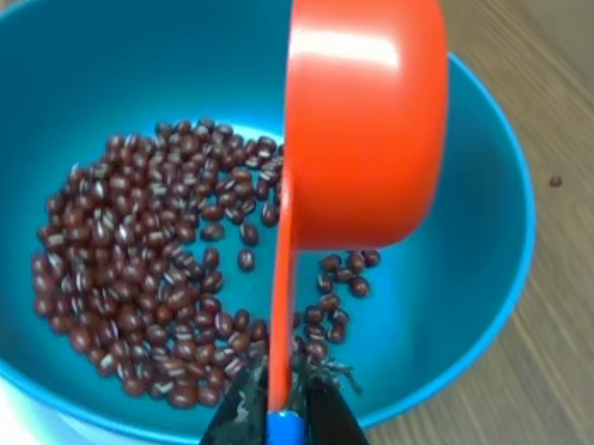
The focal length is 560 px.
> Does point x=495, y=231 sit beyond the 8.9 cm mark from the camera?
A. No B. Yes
B
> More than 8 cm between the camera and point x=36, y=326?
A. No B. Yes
B
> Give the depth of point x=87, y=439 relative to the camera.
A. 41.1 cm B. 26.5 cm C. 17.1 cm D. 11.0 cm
C
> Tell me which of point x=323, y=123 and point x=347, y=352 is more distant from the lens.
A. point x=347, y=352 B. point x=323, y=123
A
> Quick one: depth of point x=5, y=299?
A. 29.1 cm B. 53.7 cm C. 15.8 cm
C
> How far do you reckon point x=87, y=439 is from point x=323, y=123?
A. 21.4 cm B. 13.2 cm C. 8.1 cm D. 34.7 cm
B
